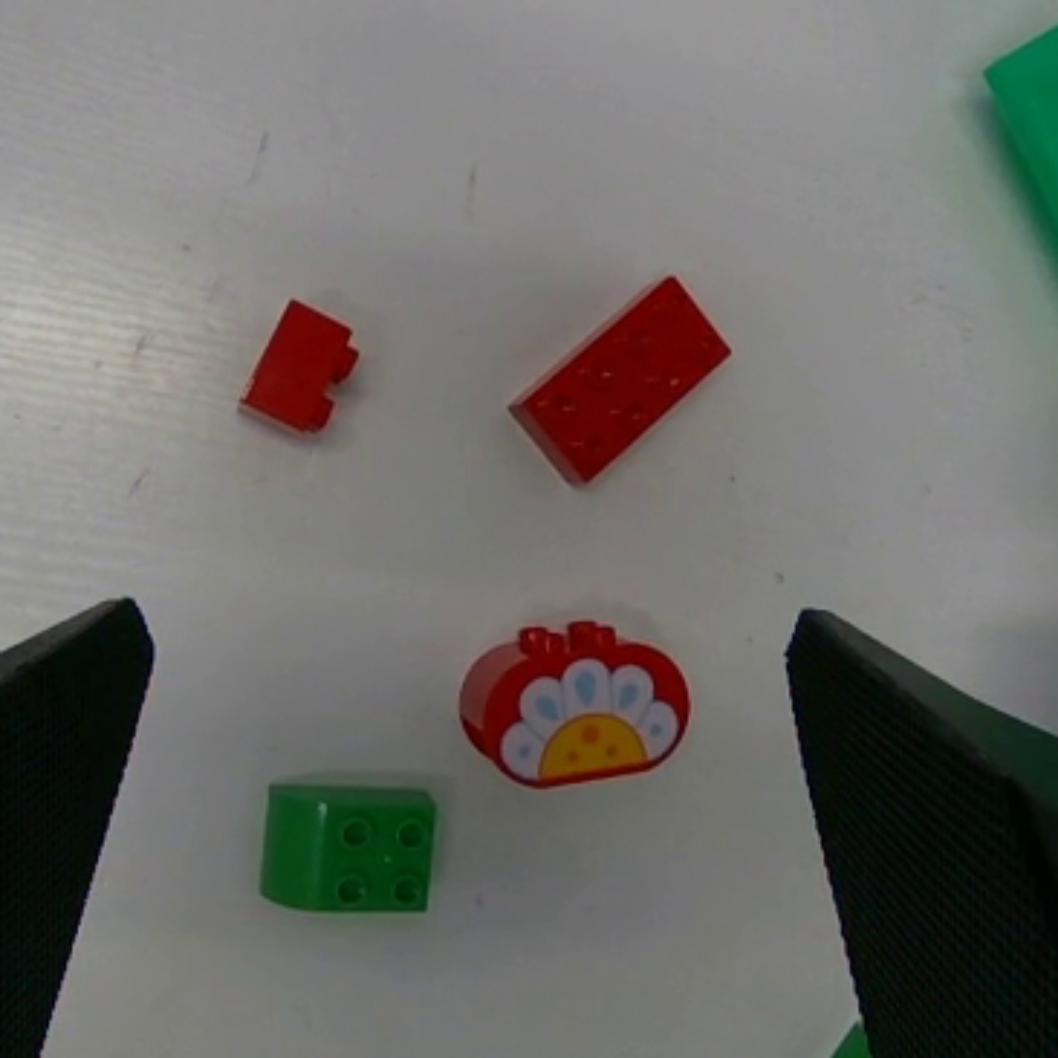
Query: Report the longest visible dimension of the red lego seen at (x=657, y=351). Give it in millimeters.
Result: 65 millimeters
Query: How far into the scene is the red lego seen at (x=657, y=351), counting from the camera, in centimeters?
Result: 34.4 centimeters
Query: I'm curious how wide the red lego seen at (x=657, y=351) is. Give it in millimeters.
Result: 32 millimeters
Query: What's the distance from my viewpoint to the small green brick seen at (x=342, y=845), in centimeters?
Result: 32.0 centimeters
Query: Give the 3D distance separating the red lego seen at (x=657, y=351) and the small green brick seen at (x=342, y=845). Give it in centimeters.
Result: 17.2 centimeters
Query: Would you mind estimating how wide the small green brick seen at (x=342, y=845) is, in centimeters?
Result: 3.4 centimeters
